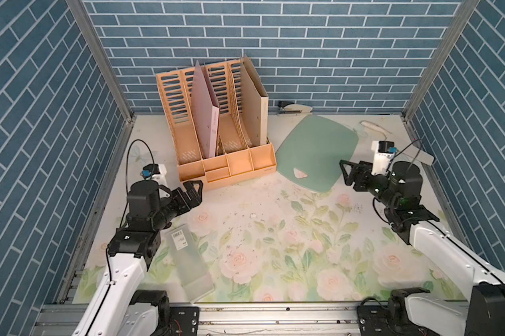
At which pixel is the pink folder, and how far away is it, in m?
(206, 126), 0.922 m
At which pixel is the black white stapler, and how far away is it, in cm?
(298, 109), 123.7 cm
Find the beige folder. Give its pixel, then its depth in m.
(255, 114), 0.974 m
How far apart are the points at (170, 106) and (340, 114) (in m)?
0.709
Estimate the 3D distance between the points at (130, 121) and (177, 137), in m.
0.267
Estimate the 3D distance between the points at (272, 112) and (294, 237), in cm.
55.5
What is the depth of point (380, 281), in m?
0.822
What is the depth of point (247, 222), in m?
0.931
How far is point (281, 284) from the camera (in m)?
0.816
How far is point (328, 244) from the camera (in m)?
0.889
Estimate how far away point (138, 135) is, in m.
1.175
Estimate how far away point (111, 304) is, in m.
0.469
